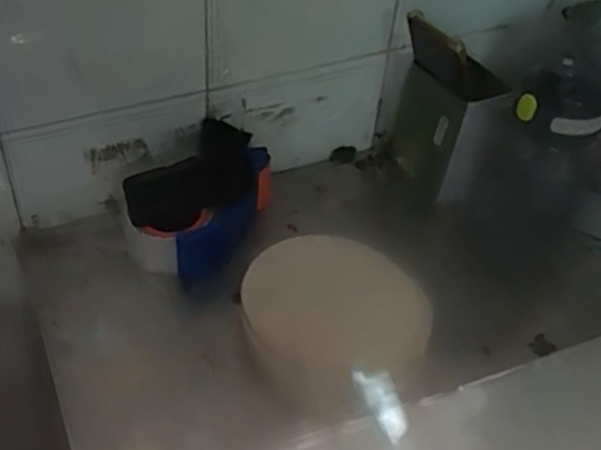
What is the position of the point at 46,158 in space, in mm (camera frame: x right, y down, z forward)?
(-250, -66, 661)

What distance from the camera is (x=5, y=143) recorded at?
2.023ft

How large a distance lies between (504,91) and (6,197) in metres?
0.48

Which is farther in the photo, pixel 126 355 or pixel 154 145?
pixel 154 145

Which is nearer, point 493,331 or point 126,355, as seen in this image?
point 126,355

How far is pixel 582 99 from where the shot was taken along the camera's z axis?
591mm

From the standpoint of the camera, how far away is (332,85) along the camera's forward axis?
29.01 inches

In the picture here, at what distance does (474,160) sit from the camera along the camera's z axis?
0.68 meters

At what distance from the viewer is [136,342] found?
0.60m

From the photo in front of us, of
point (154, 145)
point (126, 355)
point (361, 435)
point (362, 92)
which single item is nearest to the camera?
point (361, 435)

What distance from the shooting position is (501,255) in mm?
715

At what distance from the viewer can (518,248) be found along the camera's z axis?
2.329 ft

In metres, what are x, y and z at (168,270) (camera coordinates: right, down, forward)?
(-0.122, 0.043, 0.641)

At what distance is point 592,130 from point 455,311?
21.3cm

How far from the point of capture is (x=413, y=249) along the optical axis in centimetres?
72.7

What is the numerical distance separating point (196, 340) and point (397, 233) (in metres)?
0.24

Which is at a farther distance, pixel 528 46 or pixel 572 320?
pixel 528 46

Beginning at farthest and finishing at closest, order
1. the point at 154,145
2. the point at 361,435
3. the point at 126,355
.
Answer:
the point at 154,145
the point at 126,355
the point at 361,435

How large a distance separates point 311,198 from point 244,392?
0.808ft

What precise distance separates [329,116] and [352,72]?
5.2 cm

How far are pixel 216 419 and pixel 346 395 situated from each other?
10.6 cm

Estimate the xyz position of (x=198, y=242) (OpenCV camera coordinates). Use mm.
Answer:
(-95, 17, 646)

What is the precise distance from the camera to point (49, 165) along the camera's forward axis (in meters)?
0.67
